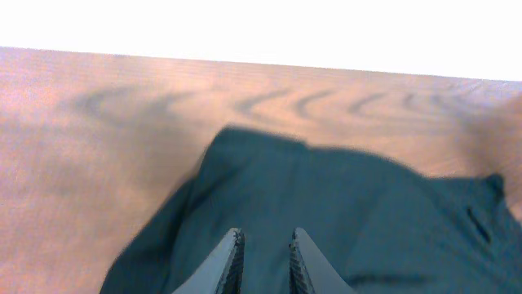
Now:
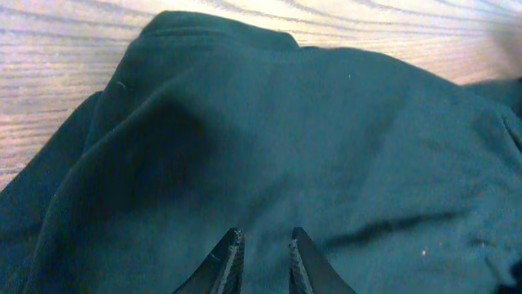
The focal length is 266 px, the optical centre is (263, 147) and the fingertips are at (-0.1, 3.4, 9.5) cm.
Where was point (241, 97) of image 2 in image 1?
[274, 180]
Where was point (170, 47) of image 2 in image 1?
[232, 149]
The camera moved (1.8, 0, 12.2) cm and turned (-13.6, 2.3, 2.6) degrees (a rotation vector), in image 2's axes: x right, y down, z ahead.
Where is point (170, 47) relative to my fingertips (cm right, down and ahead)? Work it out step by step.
Match in image 1: (232, 149)
Lens distortion: small
Corrected for the turn = (232, 149) rotated by (13.6, -2.3, -2.6) degrees = (219, 86)
Parallax in x = 219 - 170 = 49 px
Pixels from centre = 219 - 263 = -44 px
Depth = (focal length · move right - pixels from centre · move ahead) / parallax = (266 · 1.8 - (-44) · 12.2) / 49 = (478.8 - (-536.8)) / 49 = 1015.6 / 49 = 20.7 cm
Right of the camera ≈ -7.4 cm
Down from the camera ≈ -7.9 cm
From the fingertips = (right, down, depth) - fingertips = (-7.4, -7.9, 20.7) - (-0.1, 3.4, 9.5) = (-7.3, -11.3, 11.2) cm
Would closing now pinch that exact spot? no
